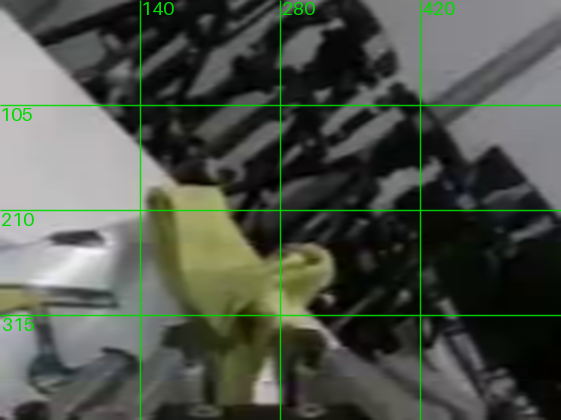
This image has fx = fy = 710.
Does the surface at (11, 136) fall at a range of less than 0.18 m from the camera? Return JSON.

{"estimate": false}

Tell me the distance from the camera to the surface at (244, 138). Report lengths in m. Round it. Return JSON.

{"estimate_m": 1.4}

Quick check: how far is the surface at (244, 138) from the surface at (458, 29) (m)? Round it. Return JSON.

{"estimate_m": 0.8}

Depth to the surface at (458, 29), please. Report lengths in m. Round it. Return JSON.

{"estimate_m": 1.9}

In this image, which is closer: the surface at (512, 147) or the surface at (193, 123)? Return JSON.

{"estimate": "surface at (193, 123)"}

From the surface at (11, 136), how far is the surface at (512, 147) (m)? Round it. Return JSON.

{"estimate_m": 1.9}

